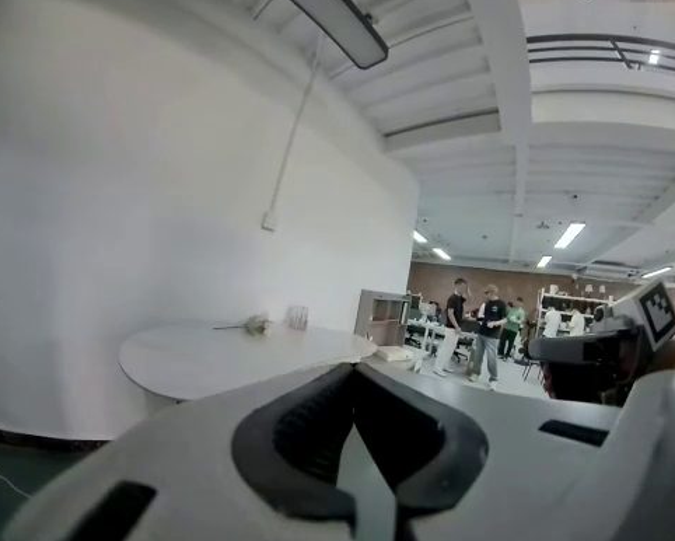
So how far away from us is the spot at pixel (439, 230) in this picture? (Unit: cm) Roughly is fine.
Roughly 454 cm.

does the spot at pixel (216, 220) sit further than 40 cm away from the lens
Yes.

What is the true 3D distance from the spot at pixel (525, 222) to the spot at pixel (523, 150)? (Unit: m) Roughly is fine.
Roughly 2.30 m.

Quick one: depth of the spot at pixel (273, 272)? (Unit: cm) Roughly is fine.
Roughly 125 cm.

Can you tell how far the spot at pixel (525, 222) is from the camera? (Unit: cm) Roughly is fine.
Roughly 286 cm.

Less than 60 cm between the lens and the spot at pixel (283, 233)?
No.

